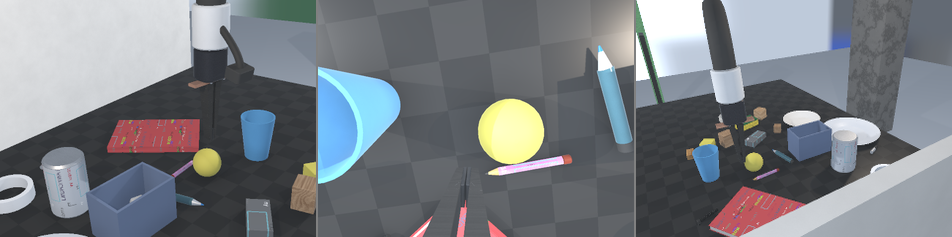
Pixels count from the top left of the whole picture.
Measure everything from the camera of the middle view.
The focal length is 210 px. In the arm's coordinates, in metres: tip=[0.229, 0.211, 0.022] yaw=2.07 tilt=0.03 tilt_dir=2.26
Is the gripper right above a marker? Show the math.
Marker: at (614, 103)
Where the gripper would land: (469, 149)
Gap right in the picture ≈ 0.136 m
Gap up in the picture ≈ 0.051 m
Picture right, in the arm's axes = (cos(yaw), sin(yaw)) = (cos(2.07), sin(2.07)) = (-0.479, 0.878)
Picture up, in the arm's axes = (-sin(yaw), cos(yaw)) = (-0.878, -0.479)
Move = gap right * picture right + gap up * picture up = 0.136 * (-0.479, 0.878) + 0.051 * (-0.878, -0.479) = (-0.110, 0.095) m
Target = tip + move = (0.229, 0.211) + (-0.110, 0.095) = (0.119, 0.306) m
Distance to move = sqrt((-0.110)^2 + 0.095^2) = 0.145 m
Lined up (within 0.02 m)? 0.145 >= 0.02, so no
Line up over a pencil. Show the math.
Pencil: at (531, 165)
Where the gripper would land: (469, 149)
Gap right in the picture ≈ 0.063 m
Gap up in the picture ≈ -0.014 m
Picture right, in the arm's axes = (cos(yaw), sin(yaw)) = (cos(2.07), sin(2.07)) = (-0.479, 0.878)
Picture up, in the arm's axes = (-sin(yaw), cos(yaw)) = (-0.878, -0.479)
Move = gap right * picture right + gap up * picture up = 0.063 * (-0.479, 0.878) + (-0.014) * (-0.878, -0.479) = (-0.018, 0.062) m
Target = tip + move = (0.229, 0.211) + (-0.018, 0.062) = (0.211, 0.273) m
Distance to move = sqrt((-0.018)^2 + 0.062^2) = 0.065 m
Lined up already (within 0.02 m)? 0.065 >= 0.02, so no
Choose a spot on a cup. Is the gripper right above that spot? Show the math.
Cup: at (341, 120)
Where the gripper would land: (469, 149)
Gap right in the picture ≈ -0.114 m
Gap up in the picture ≈ 0.036 m
Picture right, in the arm's axes = (cos(yaw), sin(yaw)) = (cos(2.07), sin(2.07)) = (-0.479, 0.878)
Picture up, in the arm's axes = (-sin(yaw), cos(yaw)) = (-0.878, -0.479)
Move = gap right * picture right + gap up * picture up = -0.114 * (-0.479, 0.878) + 0.036 * (-0.878, -0.479) = (0.023, -0.117) m
Target = tip + move = (0.229, 0.211) + (0.023, -0.117) = (0.252, 0.094) m
Distance to move = sqrt(0.023^2 + (-0.117)^2) = 0.119 m
Lined up (within 0.02 m)? 0.119 >= 0.02, so no
